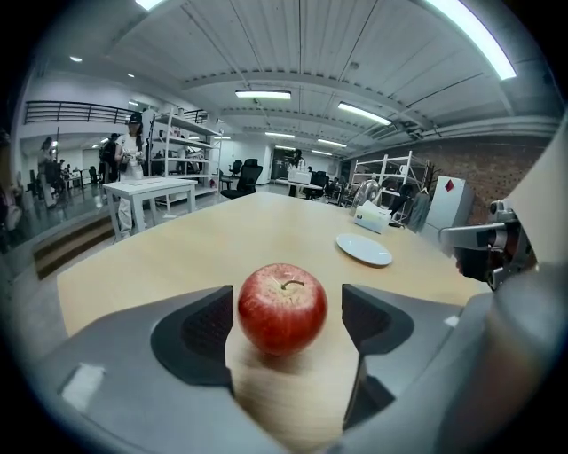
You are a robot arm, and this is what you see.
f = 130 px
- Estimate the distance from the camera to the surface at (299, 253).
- ~10.8 inches
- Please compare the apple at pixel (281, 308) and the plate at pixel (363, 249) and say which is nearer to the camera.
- the apple
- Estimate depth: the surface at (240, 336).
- ~4.2 inches
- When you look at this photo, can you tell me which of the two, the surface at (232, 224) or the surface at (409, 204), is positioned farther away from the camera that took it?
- the surface at (409, 204)
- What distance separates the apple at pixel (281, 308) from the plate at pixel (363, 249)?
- ~12.4 inches
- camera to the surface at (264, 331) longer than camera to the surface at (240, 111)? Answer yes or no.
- no
